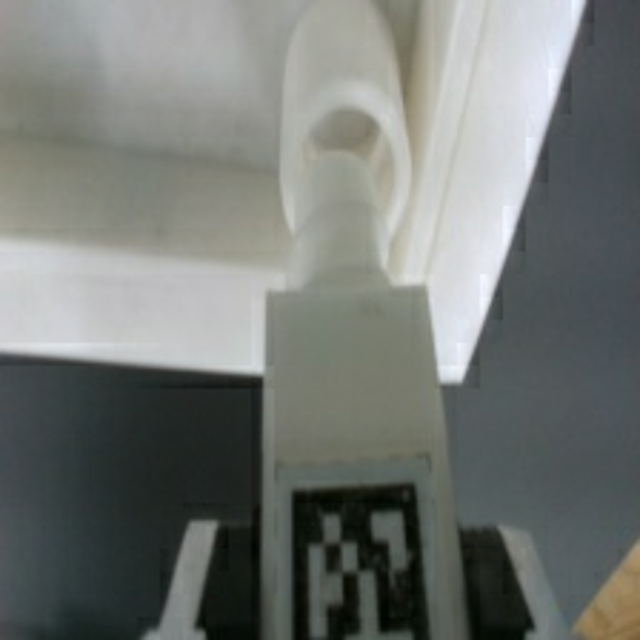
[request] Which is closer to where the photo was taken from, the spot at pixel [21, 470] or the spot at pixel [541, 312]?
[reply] the spot at pixel [541, 312]
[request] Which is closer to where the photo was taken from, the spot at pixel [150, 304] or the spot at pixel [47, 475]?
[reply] the spot at pixel [150, 304]
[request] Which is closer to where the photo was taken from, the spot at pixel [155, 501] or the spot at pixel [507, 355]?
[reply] the spot at pixel [507, 355]
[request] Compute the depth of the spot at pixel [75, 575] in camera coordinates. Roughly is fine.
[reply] 26 cm
